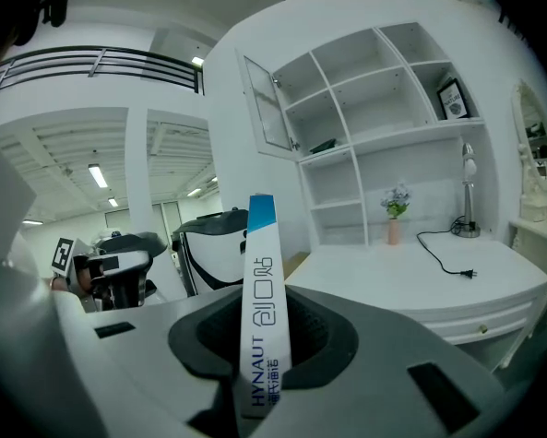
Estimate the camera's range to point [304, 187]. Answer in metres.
0.715 m
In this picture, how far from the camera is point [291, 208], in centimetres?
106.1 cm
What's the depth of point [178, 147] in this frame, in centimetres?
232.8 cm
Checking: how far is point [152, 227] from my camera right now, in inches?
39.3 in
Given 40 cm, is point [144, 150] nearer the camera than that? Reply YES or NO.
NO
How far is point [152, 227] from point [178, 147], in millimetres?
2221 mm
